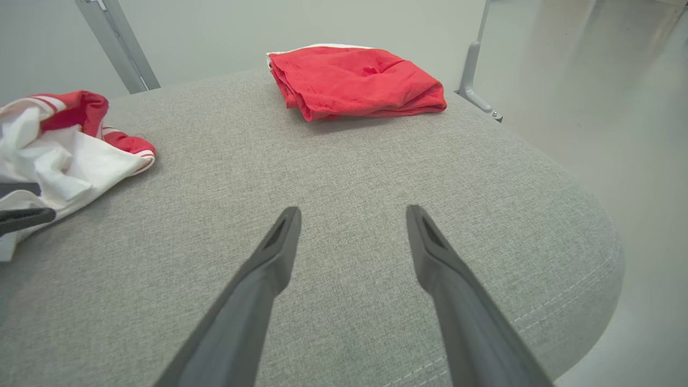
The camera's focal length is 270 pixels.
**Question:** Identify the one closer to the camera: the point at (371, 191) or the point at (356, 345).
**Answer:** point at (356, 345)

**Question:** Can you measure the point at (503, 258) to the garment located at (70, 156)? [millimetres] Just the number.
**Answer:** 335

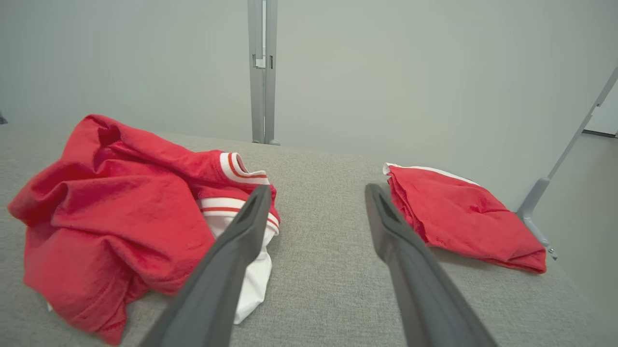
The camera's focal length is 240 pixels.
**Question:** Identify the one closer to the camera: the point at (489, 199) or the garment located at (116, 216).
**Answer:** garment located at (116, 216)

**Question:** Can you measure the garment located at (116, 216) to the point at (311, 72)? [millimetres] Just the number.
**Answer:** 576

